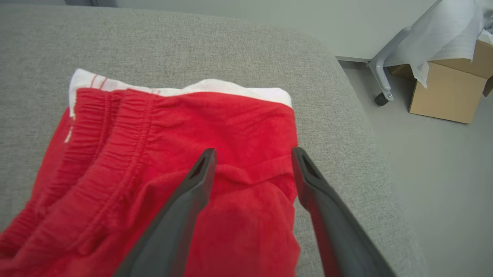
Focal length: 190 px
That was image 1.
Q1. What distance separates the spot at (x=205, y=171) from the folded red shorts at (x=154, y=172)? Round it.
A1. 4 centimetres.

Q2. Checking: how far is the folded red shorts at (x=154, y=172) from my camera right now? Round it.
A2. 11 centimetres.

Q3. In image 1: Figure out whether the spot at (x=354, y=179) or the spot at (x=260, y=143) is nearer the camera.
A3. The spot at (x=260, y=143).

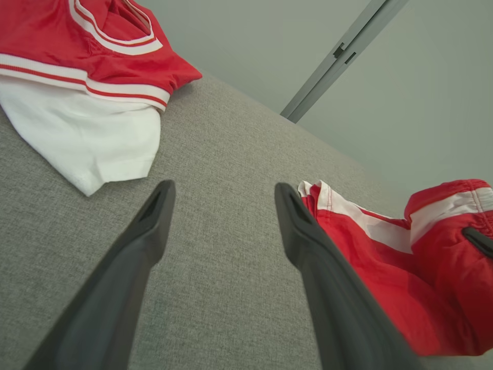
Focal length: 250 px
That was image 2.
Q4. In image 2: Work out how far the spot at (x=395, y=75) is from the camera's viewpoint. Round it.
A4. 67 centimetres.

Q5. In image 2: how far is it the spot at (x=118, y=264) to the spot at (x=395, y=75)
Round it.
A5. 79 centimetres.

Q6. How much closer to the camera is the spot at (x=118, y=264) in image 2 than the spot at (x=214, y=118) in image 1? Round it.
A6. 6 centimetres.

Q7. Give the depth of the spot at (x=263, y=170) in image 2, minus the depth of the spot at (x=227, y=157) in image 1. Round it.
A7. 14 centimetres.

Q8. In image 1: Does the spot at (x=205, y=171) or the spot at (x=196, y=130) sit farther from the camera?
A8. The spot at (x=196, y=130).

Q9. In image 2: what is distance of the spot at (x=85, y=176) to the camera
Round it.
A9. 14 centimetres.

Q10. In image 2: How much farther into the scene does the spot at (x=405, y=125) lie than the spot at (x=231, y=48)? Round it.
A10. 18 centimetres.

